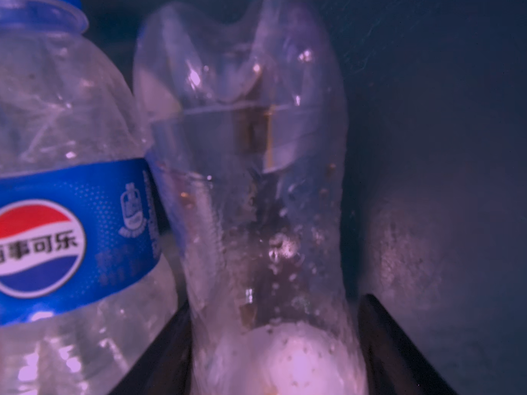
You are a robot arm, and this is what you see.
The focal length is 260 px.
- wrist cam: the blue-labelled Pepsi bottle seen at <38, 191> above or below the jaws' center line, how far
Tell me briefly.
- Looks like 5 cm up.
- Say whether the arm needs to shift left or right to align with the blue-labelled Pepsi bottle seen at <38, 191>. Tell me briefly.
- Left, as far as I can tell.
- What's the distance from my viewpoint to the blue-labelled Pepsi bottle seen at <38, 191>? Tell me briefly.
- Maybe 8 cm.
